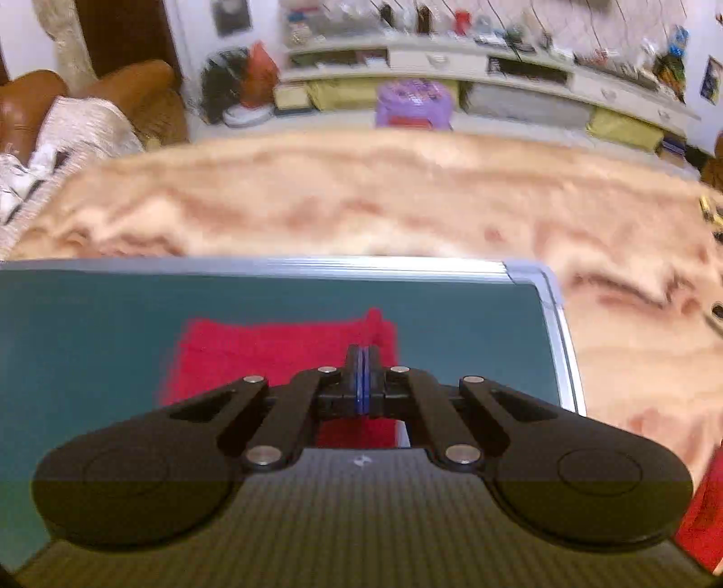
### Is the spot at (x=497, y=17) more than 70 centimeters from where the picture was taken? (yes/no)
yes

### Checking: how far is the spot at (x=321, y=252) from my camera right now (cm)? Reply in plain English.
The z-distance from the camera to the spot at (x=321, y=252) is 30.8 centimeters.

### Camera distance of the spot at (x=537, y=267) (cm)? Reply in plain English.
From the lens, the spot at (x=537, y=267) is about 26.7 centimeters away.

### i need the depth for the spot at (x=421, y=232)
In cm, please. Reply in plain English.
The distance from the camera to the spot at (x=421, y=232) is 32.0 centimeters.

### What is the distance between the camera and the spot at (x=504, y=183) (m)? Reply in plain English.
The camera is separated from the spot at (x=504, y=183) by 0.365 meters.

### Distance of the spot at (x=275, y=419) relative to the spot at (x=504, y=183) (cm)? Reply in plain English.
The straight-line distance between the spot at (x=504, y=183) and the spot at (x=275, y=419) is 38.1 centimeters.

